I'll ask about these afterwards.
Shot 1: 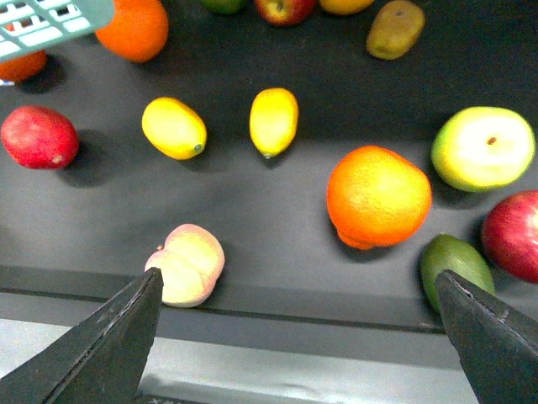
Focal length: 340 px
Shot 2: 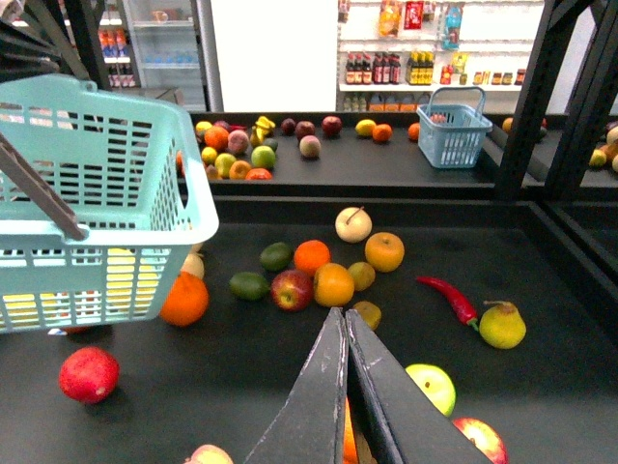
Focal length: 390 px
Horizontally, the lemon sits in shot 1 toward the left.
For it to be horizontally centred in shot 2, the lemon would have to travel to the left.
